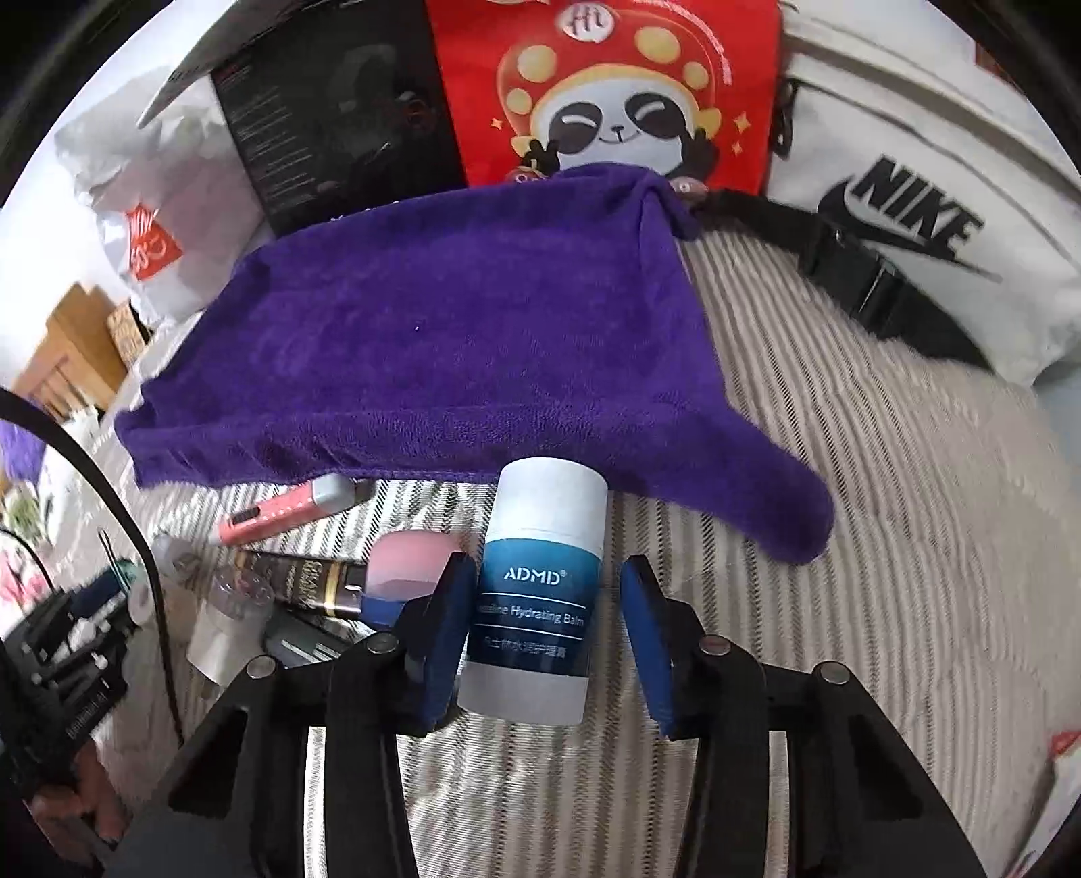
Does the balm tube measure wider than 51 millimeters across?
No
